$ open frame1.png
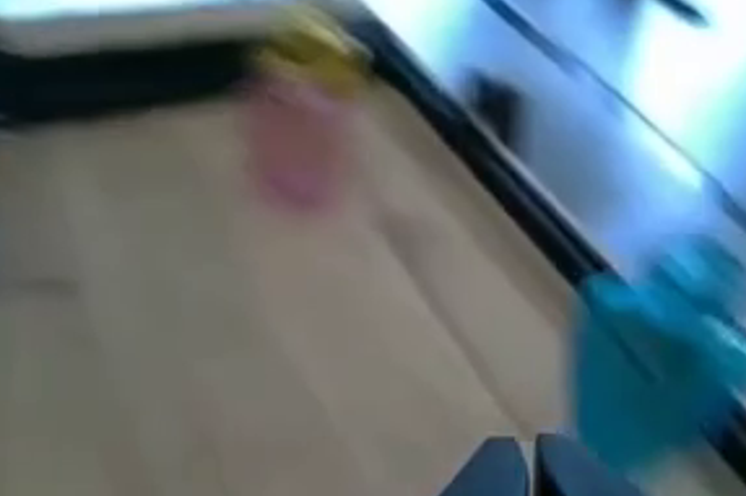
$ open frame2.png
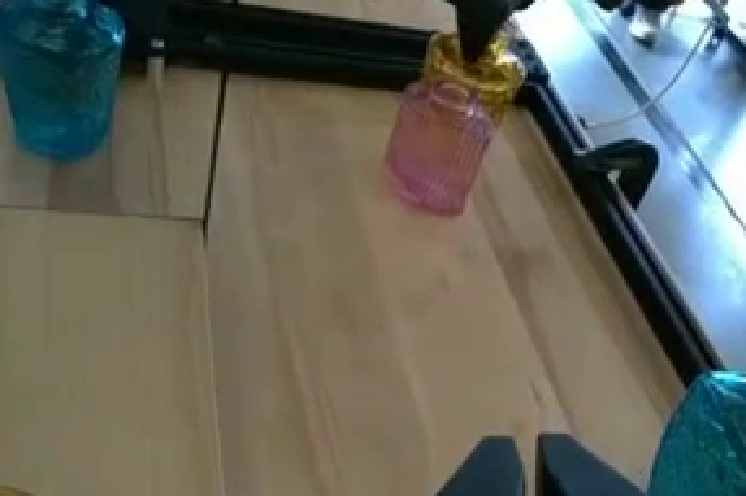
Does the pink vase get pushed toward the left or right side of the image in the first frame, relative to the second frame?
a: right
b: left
b
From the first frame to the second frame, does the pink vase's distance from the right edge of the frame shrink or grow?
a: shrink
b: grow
a
